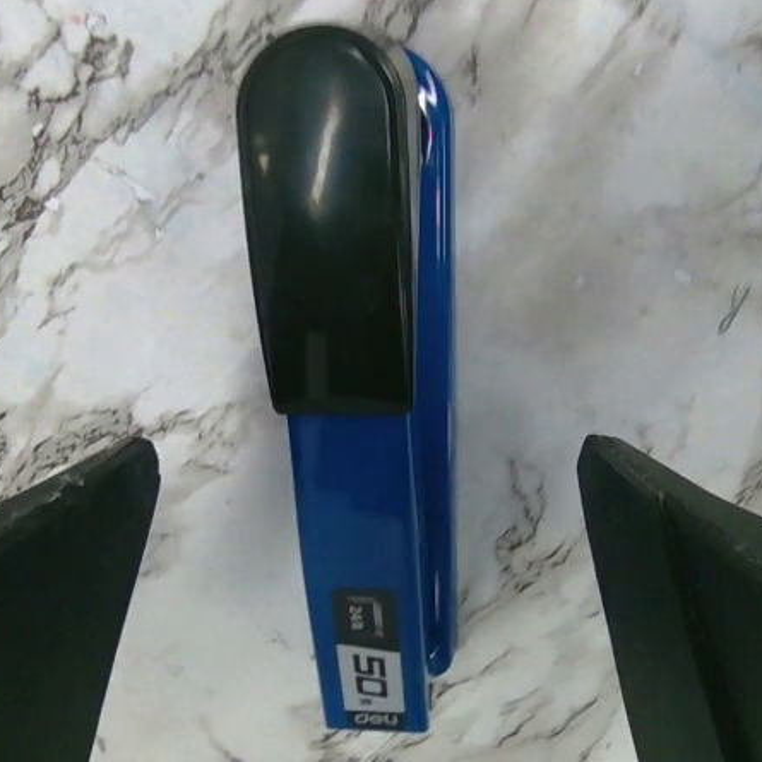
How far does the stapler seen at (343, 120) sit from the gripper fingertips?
66 mm
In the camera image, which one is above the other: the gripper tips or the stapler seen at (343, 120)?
the stapler seen at (343, 120)
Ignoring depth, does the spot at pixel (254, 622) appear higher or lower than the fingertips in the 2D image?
lower
